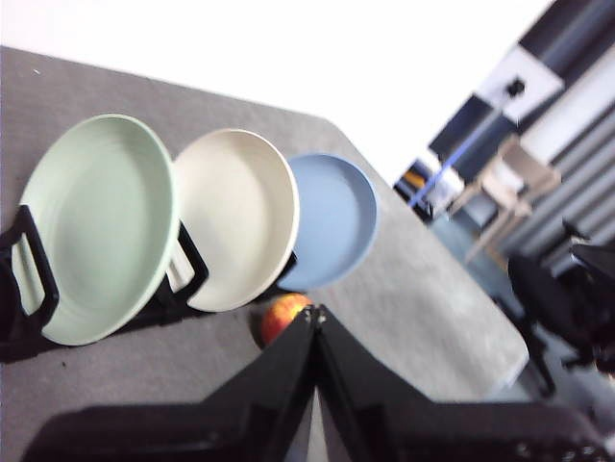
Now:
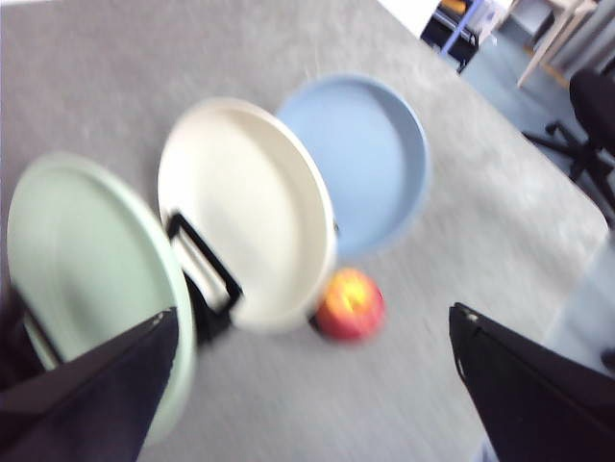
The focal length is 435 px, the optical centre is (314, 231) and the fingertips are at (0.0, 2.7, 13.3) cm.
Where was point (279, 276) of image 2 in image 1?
[239, 270]
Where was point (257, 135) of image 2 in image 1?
[251, 156]
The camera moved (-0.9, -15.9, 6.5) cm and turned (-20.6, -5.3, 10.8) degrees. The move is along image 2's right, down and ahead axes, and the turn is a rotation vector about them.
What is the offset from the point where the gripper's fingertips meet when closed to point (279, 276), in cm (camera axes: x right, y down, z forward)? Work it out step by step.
In image 1: (239, 270)
Lens distortion: small
Corrected for the turn = (239, 270) rotated by (20.6, 5.3, -10.8) degrees = (272, 122)
Shift in y = 122 - 276 = -154 px
Pixels from centre = 122 - 231 = -109 px
Depth = (focal length * move down - pixels from centre * move ahead) / shift = (435 * (-15.9) - (-109) * 6.5) / (-154) = (-6916.5 - (-708.5)) / (-154) = -6208 / (-154) = 40.3 cm
Right of the camera = (x - centre x) * depth / focal length = (279 - 314) * 40.3 / 435 = -3.2 cm
Down from the camera = (y - centre y) * depth / focal length = (276 - 231) * 40.3 / 435 = 4.2 cm
From the fingertips = (right, down, depth) - fingertips = (-3.2, 4.2, 40.3) - (0.0, 2.7, 13.3) = (-3.2, 1.5, 27.0) cm
Would the fingertips close on that exact spot? no
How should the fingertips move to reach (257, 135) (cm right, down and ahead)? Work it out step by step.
In image 1: (251, 156)
Lens distortion: small
Corrected for the turn = (251, 156) rotated by (20.6, 5.3, -10.8) degrees = (256, -9)
Shift in y = -9 - 135 = -144 px
Pixels from centre = -9 - 231 = -240 px
Depth = (focal length * move down - pixels from centre * move ahead) / shift = (435 * (-15.9) - (-240) * 6.5) / (-144) = (-6916.5 - (-1560)) / (-144) = -5356.5 / (-144) = 37.2 cm
Right of the camera = (x - centre x) * depth / focal length = (257 - 314) * 37.2 / 435 = -4.9 cm
Down from the camera = (y - centre y) * depth / focal length = (135 - 231) * 37.2 / 435 = -8.2 cm
From the fingertips = (right, down, depth) - fingertips = (-4.9, -8.2, 37.2) - (0.0, 2.7, 13.3) = (-4.9, -10.9, 23.9) cm
Would the fingertips close on that exact spot? no
